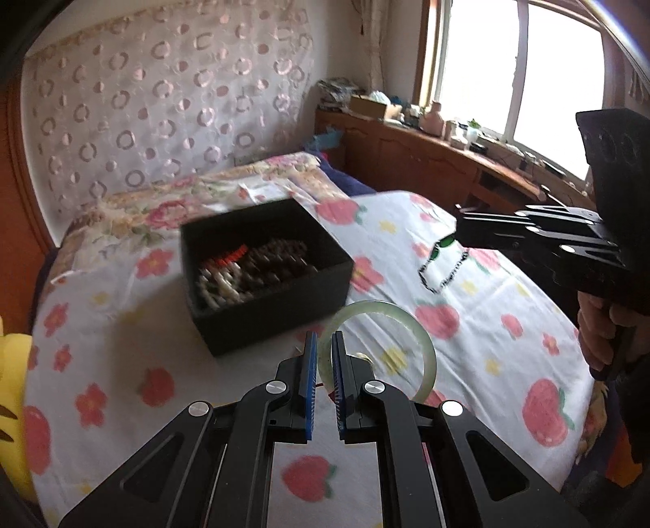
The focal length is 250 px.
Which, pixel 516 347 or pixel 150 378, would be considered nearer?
pixel 150 378

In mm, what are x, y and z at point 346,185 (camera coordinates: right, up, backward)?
(100, 413, -1080)

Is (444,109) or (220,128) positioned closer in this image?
(444,109)

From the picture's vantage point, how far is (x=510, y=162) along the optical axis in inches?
42.06

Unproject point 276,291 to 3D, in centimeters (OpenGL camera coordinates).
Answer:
(-3.2, -1.0, -16.4)

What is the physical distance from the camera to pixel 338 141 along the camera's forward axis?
1.69 meters

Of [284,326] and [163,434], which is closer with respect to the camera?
[163,434]

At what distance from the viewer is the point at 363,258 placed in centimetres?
28.4

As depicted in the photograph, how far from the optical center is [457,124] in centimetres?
120.1

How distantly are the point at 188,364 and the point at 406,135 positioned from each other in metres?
1.56

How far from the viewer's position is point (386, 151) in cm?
145.8

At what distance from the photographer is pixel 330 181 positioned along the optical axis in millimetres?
1084

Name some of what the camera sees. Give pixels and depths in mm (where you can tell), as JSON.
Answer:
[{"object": "black open box", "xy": [264, 267], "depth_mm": 221}, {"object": "wooden dresser", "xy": [426, 154], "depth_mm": 1226}, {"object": "pale green jade bangle", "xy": [423, 345]}]

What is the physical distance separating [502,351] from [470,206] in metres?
1.19

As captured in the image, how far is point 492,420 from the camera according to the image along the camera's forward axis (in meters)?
0.15

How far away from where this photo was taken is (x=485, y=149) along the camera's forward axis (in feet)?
3.81

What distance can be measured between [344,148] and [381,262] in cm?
174.6

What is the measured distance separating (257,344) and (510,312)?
279 mm
